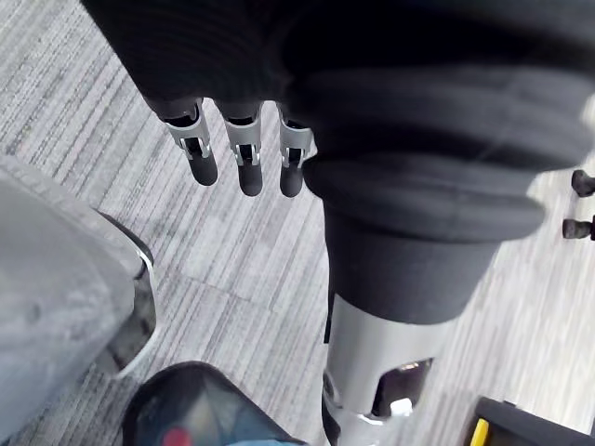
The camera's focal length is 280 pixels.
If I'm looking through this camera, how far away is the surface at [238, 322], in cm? The z-distance from the camera to the surface at [238, 322] is 49.2 centimeters.
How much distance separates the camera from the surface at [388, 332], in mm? The camera is separated from the surface at [388, 332] by 69 millimeters.
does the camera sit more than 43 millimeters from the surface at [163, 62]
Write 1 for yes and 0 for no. 1
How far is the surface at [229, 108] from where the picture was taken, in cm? The distance between the lens and the surface at [229, 108] is 9.3 centimeters.
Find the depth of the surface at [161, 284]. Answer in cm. The surface at [161, 284] lies at roughly 42.6 centimeters from the camera.
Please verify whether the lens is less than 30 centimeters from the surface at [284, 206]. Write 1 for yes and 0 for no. 0
